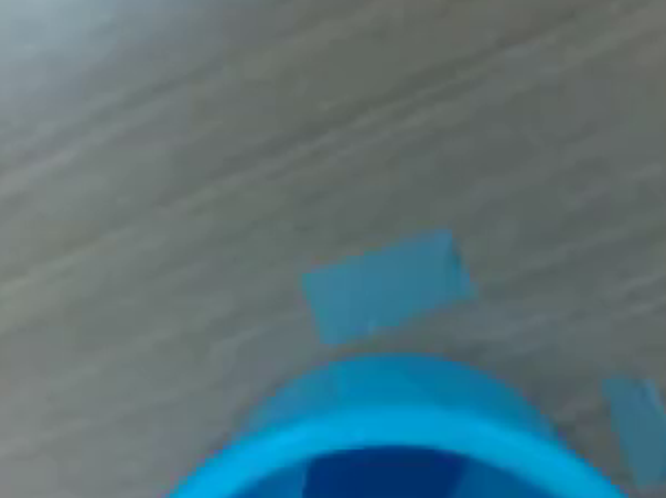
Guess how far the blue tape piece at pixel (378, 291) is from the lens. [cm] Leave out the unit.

28.6

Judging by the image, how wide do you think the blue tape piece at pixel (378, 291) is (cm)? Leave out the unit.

1.7

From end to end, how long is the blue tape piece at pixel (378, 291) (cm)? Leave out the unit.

3.2

